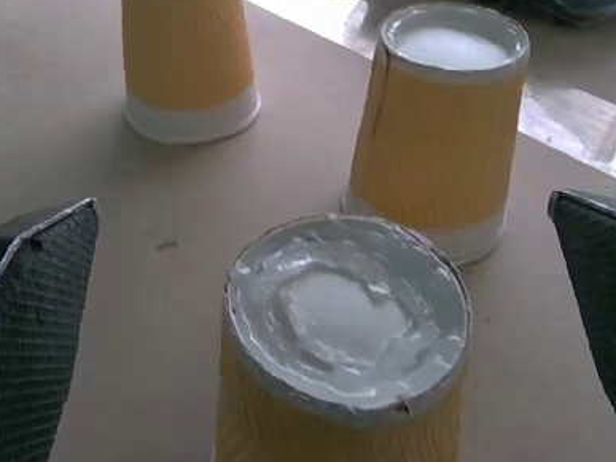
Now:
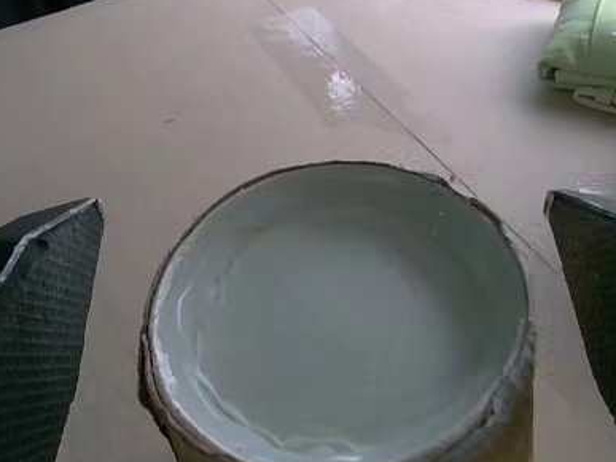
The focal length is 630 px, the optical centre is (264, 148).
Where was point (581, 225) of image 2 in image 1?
on the gripper
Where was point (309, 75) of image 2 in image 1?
out of view
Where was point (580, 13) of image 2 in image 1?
out of view
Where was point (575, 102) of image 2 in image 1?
out of view
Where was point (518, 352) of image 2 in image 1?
moved
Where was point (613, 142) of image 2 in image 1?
out of view
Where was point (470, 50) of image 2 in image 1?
out of view
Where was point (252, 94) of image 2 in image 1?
out of view
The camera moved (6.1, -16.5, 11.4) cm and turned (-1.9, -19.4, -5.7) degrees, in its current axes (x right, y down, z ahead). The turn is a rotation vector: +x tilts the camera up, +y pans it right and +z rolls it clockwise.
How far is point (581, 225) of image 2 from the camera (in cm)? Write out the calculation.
Match in image 1: it moves with the camera, so can't triangulate
Estimated depth ≈ 8.9 cm
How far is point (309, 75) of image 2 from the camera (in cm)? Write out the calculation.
Match in image 1: out of view, so can't triangulate
Estimated depth ≈ 43.9 cm
